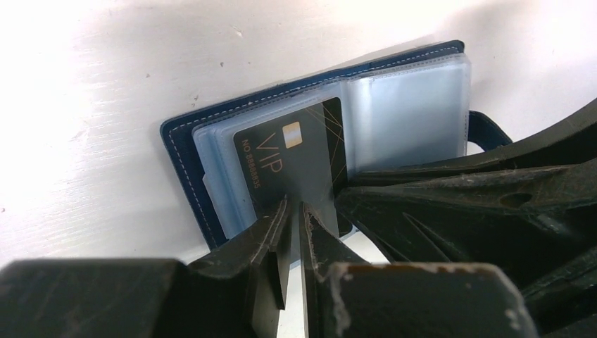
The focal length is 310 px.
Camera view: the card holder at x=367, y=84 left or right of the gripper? right
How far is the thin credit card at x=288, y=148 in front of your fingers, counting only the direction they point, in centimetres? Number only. 1.5
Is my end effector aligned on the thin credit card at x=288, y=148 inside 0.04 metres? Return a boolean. true
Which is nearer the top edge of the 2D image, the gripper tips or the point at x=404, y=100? the point at x=404, y=100
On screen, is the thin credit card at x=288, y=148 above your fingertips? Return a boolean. true
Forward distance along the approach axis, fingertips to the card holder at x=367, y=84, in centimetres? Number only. 4.5
